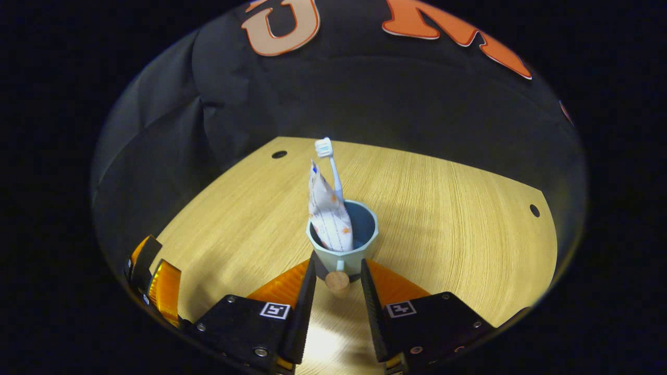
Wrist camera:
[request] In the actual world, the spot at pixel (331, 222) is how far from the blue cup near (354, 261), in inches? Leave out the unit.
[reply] 1.9
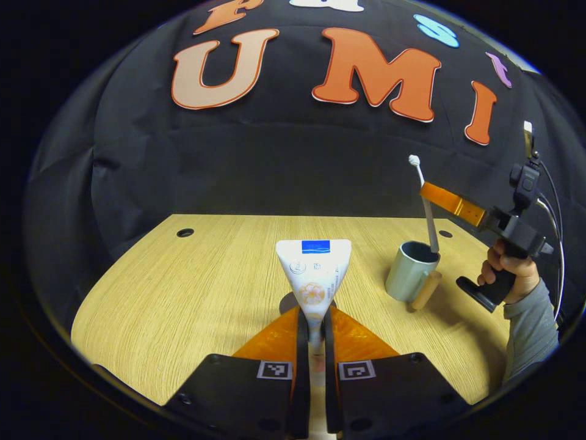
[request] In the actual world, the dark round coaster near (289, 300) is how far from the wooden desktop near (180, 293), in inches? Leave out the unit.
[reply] 7.9
